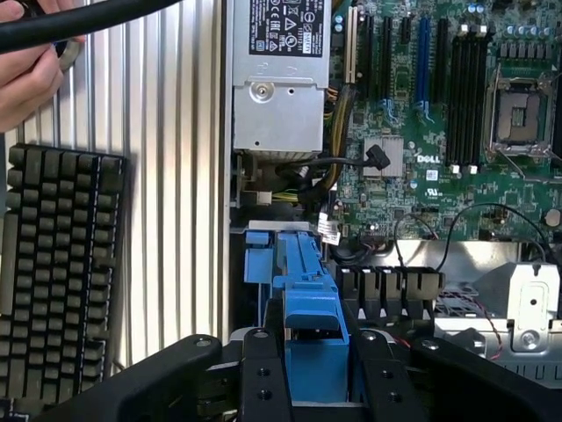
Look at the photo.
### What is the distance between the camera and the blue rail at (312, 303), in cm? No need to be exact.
12 cm

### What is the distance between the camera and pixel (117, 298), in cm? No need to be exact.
41 cm

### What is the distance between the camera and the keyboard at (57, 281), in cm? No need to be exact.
38 cm

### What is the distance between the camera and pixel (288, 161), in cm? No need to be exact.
32 cm

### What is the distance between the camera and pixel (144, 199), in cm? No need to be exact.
41 cm

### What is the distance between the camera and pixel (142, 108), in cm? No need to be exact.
40 cm

